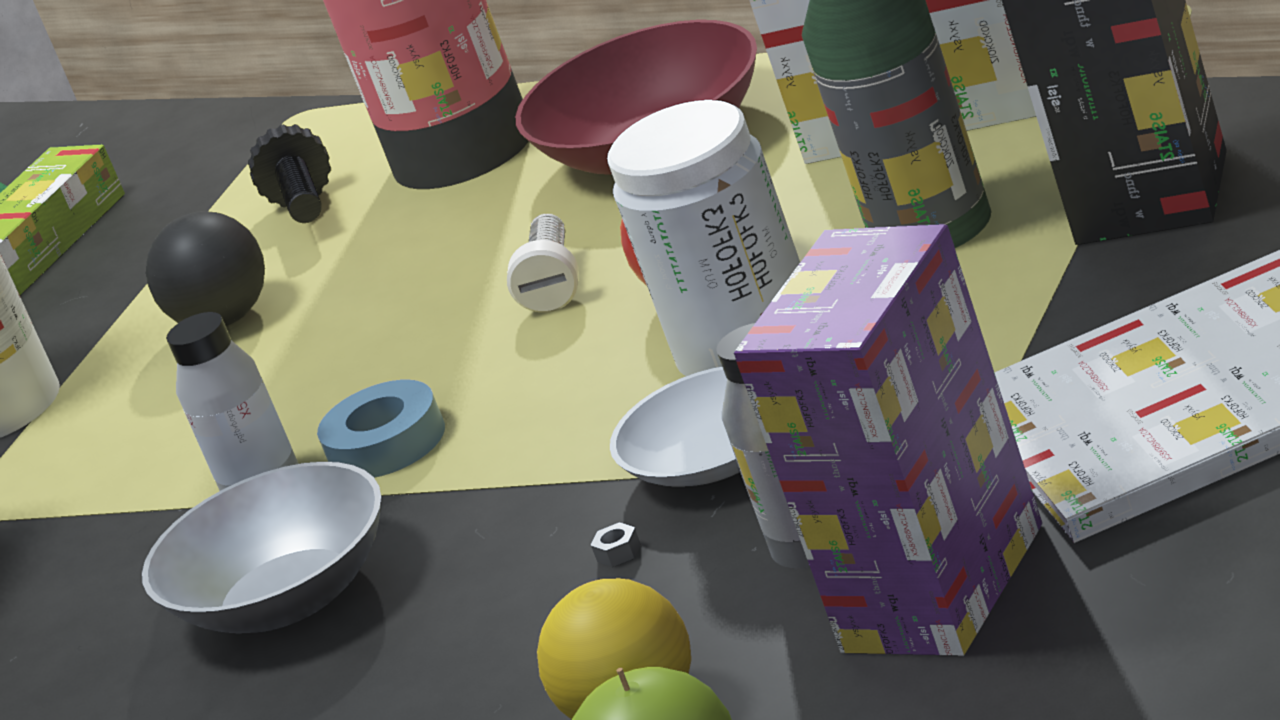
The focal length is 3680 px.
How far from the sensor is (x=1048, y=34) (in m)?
1.78

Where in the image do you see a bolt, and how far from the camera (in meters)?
[543,268], 1.950 meters

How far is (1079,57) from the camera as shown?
178.6 cm

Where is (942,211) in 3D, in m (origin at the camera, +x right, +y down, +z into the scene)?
(0.154, -0.076, 1.872)

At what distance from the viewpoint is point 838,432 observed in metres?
1.53

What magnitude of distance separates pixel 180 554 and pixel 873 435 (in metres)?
0.44

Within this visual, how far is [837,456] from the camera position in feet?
5.04

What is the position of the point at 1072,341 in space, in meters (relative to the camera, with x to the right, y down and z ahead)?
(0.204, -0.009, 1.739)

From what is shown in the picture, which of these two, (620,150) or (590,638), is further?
(620,150)

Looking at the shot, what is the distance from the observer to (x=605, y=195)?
6.782 feet

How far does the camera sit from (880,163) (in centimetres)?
185.9

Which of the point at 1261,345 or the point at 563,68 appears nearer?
the point at 1261,345

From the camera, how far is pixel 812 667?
1.60 m

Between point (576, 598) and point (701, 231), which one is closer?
point (576, 598)

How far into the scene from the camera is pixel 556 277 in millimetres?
1960

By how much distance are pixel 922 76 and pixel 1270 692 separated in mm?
469

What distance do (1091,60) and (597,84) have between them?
433 mm

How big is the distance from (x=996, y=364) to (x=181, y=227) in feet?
1.69

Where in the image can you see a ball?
(607, 639)
